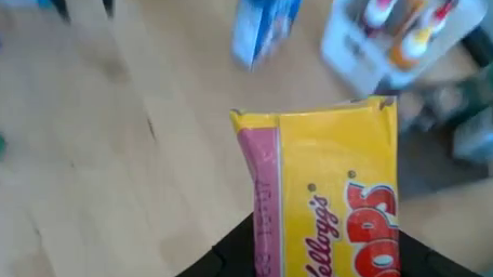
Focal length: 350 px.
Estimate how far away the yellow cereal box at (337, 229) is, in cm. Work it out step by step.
Physical span: about 2.9 cm
Edges: (254, 234), (397, 226)
Span in the image = sqrt((397 - 254)^2 + (234 - 226)^2) = 143 px
Depth = focal length * physical span / span in the image = 350 * 2.9 / 143 = 7.1 cm
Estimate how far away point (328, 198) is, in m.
0.070
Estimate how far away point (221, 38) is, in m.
0.455
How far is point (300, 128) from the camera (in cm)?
7.5
